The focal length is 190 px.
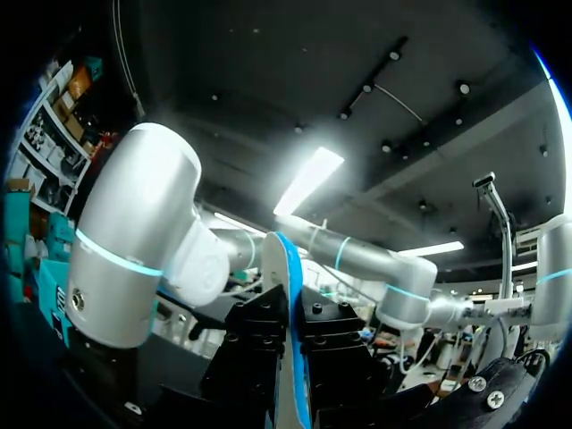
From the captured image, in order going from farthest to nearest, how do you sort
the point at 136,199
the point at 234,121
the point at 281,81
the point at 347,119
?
the point at 234,121 → the point at 347,119 → the point at 281,81 → the point at 136,199

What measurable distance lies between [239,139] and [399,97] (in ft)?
7.321

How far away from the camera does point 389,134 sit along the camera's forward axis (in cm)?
172.8

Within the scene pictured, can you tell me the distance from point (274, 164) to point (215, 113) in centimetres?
124.0

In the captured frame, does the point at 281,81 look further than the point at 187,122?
No

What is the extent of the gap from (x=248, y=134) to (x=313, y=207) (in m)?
1.960

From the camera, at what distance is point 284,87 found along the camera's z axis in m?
1.632

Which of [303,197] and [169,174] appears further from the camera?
[303,197]

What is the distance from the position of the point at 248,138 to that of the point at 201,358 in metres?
2.693

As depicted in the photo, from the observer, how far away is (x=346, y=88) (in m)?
1.438

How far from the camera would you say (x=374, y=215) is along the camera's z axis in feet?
10.727

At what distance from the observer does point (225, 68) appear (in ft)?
4.889

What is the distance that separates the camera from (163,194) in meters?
0.121

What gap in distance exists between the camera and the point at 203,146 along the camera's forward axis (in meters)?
2.974

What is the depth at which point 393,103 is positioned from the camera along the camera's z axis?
1357 mm

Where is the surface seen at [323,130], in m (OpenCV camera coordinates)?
(0.380, -1.069, 2.043)

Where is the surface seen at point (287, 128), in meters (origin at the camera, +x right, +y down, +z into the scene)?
(-0.057, -1.159, 2.188)

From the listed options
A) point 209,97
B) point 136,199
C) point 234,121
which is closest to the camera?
point 136,199

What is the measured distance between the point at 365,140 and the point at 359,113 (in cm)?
38.0

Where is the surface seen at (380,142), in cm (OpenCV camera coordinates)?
(102.3, -89.9, 188.9)

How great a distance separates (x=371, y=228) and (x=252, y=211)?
283.1cm

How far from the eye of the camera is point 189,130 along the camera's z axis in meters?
2.630

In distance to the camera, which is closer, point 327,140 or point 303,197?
point 327,140
